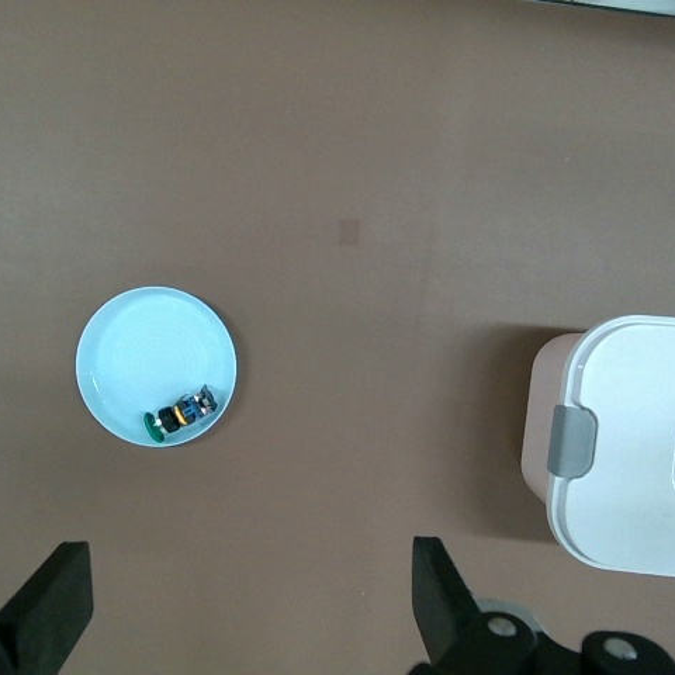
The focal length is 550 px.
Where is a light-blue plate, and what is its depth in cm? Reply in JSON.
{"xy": [155, 343], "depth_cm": 63.5}
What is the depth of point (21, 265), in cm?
63.2
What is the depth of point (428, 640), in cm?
13.3
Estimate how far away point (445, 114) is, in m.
0.62
